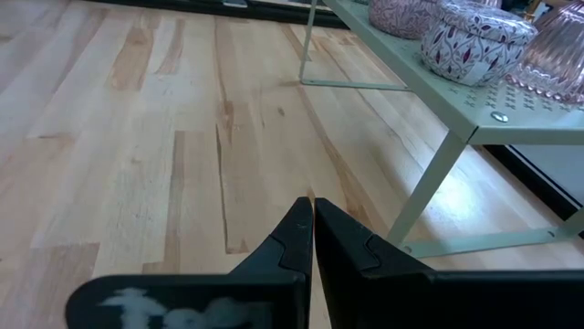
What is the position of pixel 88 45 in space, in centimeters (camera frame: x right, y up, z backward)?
(-29.3, 17.1, -42.6)

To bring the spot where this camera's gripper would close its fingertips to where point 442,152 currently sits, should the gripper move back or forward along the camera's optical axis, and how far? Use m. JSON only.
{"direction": "forward", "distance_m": 0.072}

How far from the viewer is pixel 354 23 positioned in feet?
0.909

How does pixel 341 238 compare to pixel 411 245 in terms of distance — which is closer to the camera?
pixel 341 238

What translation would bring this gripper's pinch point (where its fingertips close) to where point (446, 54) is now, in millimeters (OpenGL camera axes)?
(88, 87, -75)

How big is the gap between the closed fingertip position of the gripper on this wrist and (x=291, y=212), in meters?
0.021

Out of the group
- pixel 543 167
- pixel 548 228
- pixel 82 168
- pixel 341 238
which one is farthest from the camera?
pixel 543 167

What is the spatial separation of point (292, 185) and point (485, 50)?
18.5 cm

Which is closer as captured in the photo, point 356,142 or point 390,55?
point 390,55

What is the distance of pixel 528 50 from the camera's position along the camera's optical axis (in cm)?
21.8

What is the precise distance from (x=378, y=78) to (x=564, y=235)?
1.114ft

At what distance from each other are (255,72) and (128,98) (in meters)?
0.185

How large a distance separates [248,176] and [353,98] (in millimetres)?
239

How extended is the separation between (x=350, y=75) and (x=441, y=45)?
0.336 m

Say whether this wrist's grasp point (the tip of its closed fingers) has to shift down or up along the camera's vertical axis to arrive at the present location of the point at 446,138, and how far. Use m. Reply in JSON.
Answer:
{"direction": "up", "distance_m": 0.033}

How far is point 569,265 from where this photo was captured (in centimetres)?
27.9

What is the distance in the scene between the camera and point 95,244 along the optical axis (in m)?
0.211

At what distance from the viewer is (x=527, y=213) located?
0.324m

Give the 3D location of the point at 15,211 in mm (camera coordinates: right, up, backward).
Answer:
(-204, -36, -218)

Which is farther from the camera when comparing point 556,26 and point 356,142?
point 356,142

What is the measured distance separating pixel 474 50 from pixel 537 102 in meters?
0.065

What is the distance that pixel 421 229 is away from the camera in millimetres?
278

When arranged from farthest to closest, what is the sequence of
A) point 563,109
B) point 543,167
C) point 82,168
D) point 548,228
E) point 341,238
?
point 543,167 > point 548,228 > point 82,168 > point 563,109 > point 341,238

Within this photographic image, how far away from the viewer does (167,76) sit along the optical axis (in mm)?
401

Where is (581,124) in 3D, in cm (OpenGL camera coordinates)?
(18.2, 2.4, -18.4)

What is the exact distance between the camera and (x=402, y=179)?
0.327 m

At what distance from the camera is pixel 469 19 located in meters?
0.170
